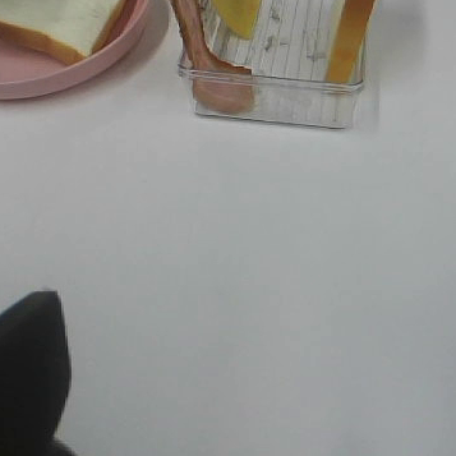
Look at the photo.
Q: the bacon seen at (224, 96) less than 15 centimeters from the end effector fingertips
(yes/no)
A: no
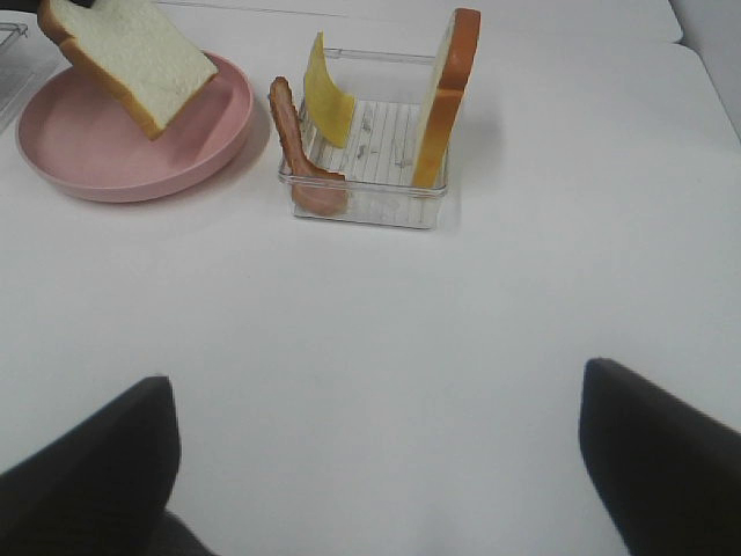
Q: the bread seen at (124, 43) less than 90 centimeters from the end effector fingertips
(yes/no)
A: yes
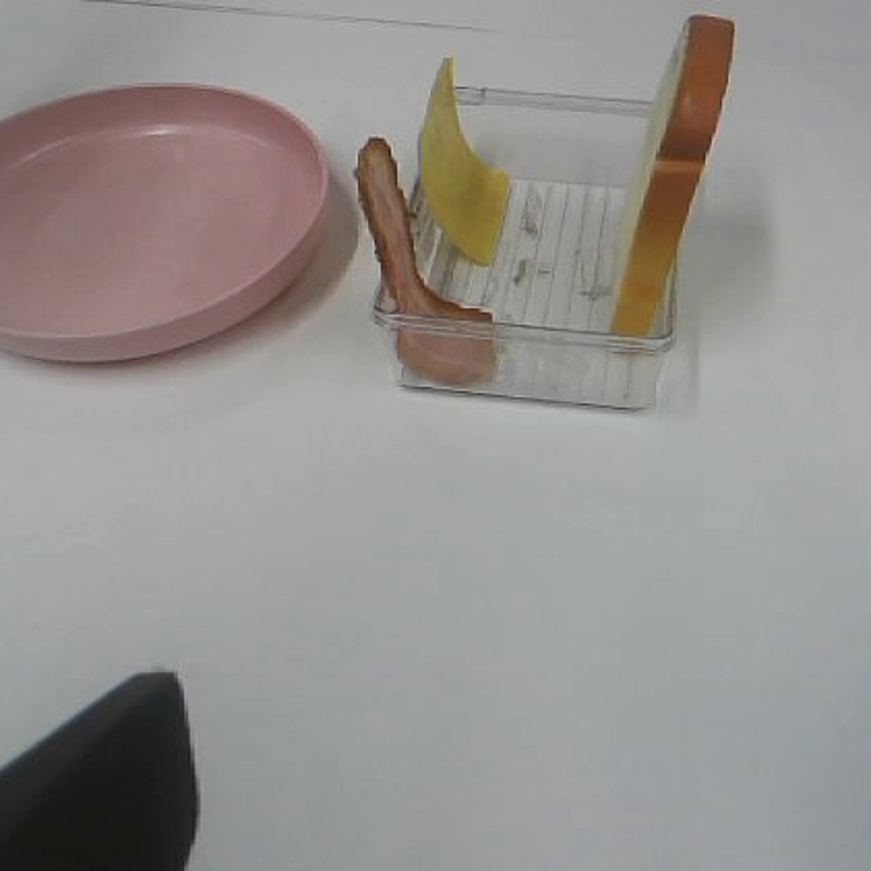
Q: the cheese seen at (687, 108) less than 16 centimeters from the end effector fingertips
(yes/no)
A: no
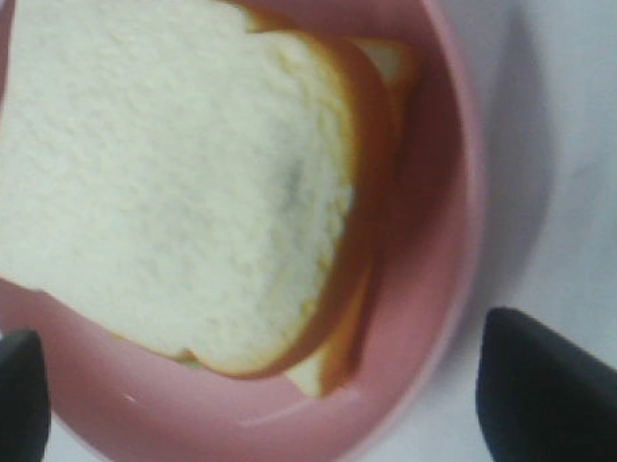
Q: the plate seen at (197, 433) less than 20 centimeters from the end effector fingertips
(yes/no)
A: yes
